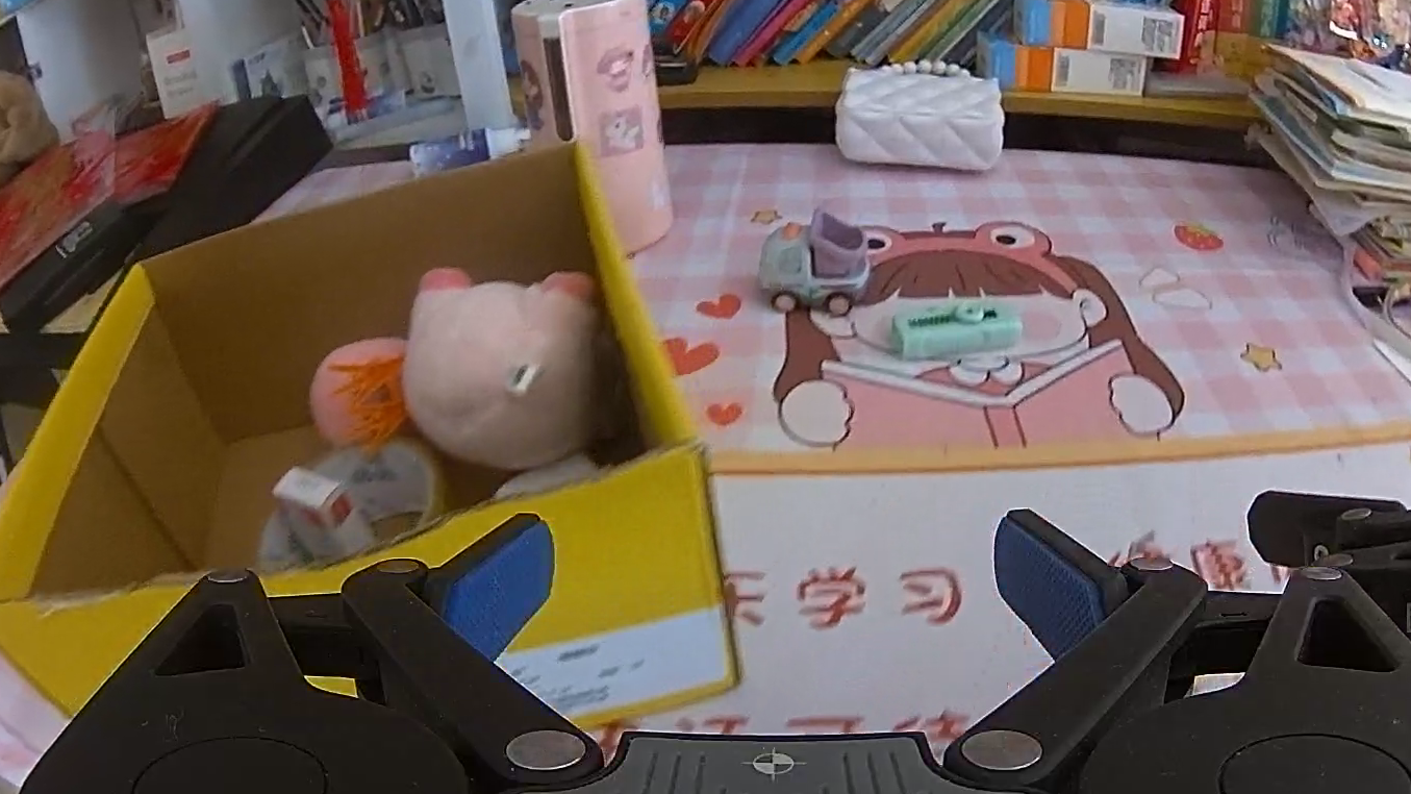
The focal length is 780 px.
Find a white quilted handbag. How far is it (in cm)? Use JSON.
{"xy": [898, 116], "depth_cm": 54.2}
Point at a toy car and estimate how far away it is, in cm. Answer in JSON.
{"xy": [811, 267], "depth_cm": 41.6}
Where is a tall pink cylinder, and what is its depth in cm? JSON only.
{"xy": [585, 46], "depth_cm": 40.6}
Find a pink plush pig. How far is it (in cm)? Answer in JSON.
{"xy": [493, 370], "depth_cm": 25.5}
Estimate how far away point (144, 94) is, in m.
0.838
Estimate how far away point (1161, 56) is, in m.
0.584
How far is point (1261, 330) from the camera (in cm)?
39.8
